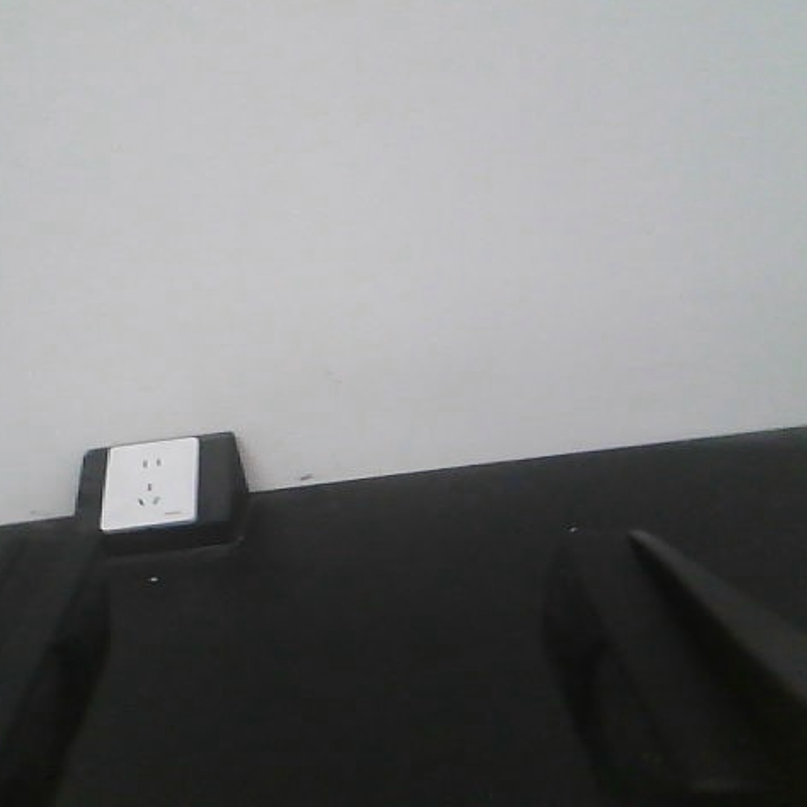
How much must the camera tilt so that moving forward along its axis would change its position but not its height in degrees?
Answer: 23
